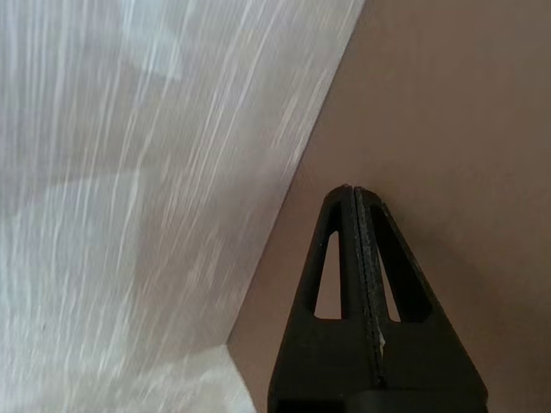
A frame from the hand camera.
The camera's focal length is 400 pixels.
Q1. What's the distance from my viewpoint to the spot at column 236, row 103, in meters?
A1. about 0.127 m

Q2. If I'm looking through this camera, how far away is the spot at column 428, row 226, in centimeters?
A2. about 11.8 cm

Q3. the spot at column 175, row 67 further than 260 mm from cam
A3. no

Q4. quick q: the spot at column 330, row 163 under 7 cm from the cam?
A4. no

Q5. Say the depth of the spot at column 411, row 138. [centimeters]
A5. about 12.1 cm

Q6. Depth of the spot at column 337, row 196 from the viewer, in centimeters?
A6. about 12.4 cm

